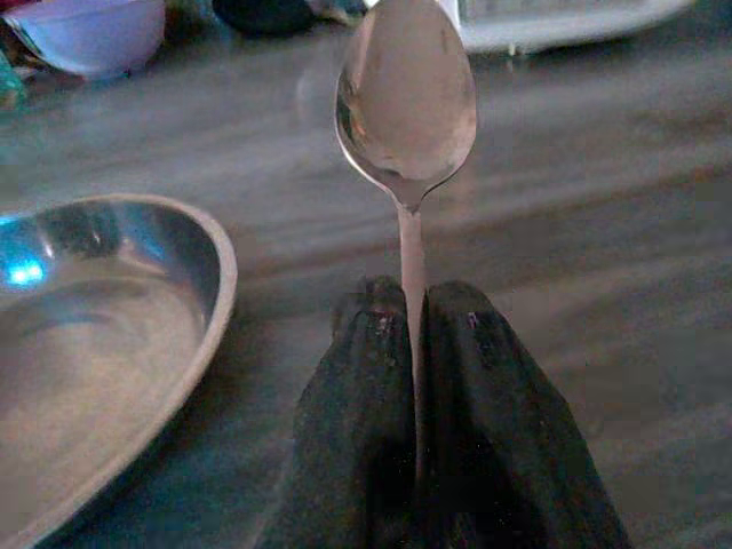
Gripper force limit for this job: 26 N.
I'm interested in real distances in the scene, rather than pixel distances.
[request] Can you measure point x=428, y=140 to point x=384, y=74?
[reply] Just about 21mm.
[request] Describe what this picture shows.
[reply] A gripper with two dark fingers holds a shiny metal spoon upright over a streaked grey surface, with a metal dish at the left and other items along the top edge.
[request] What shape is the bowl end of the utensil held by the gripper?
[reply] Oval
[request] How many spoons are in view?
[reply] There is one spoon.
[request] Say whether point x=166, y=382 sits closer to the lens than point x=57, y=144 does. Yes or no?
[reply] yes
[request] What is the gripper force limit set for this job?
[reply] 26 N
[request] what's the real distance point x=253, y=451 to the spoon at x=406, y=103
[reply] Straight line: 103mm.
